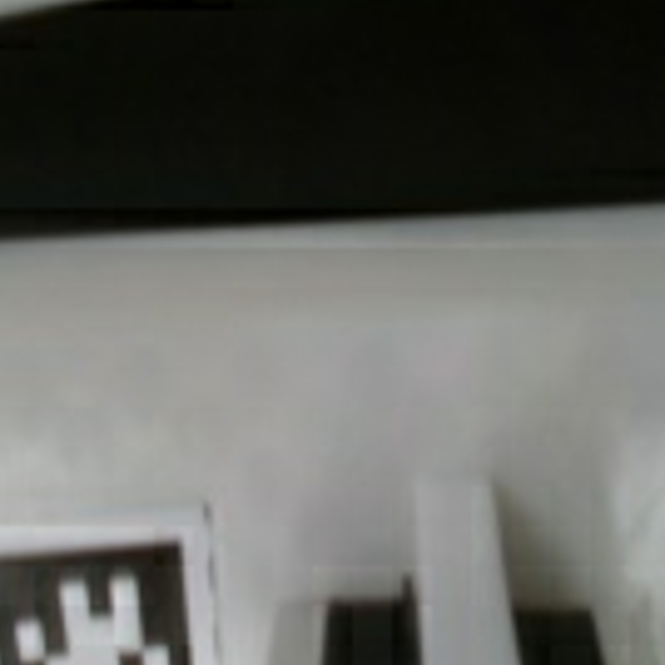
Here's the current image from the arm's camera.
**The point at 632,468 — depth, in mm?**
69 millimeters

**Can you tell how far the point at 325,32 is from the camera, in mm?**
79 millimeters

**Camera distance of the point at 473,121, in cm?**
8.1 centimeters

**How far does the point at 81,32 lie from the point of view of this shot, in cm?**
8.0 centimeters

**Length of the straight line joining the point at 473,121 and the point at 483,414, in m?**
0.021 meters

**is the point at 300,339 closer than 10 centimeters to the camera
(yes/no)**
Yes

